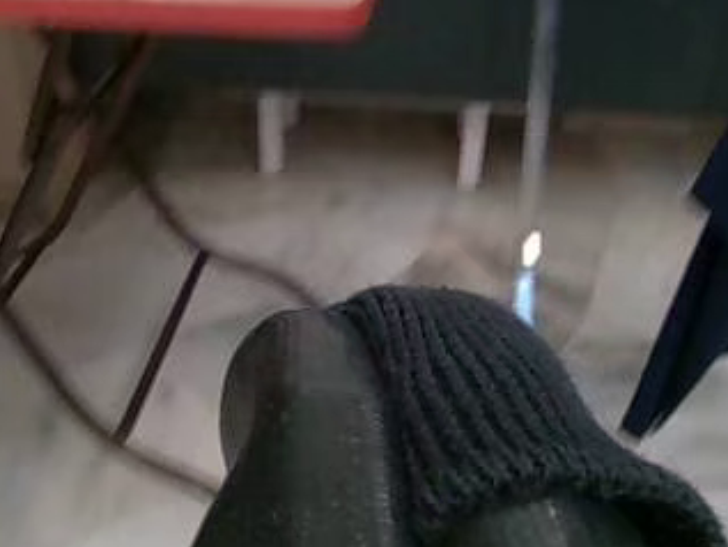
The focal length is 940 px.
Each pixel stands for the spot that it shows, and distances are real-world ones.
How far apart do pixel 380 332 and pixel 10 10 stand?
52.2 cm

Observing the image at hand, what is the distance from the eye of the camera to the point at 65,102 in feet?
2.92

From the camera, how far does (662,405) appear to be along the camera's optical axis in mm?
1050

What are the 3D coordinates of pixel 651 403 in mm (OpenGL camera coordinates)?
(318, -145, -1052)

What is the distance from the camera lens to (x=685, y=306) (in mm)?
988

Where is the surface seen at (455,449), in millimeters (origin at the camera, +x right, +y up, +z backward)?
(7, -13, -69)

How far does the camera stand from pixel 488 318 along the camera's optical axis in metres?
0.09

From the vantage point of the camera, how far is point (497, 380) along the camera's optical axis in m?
0.07

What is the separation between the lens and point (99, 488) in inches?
44.12

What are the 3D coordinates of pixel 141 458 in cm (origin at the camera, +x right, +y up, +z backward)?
(-24.2, -20.1, -99.5)

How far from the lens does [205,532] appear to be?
0.07m

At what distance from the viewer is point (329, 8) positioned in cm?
52.5

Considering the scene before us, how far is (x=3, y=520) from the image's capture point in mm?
1068
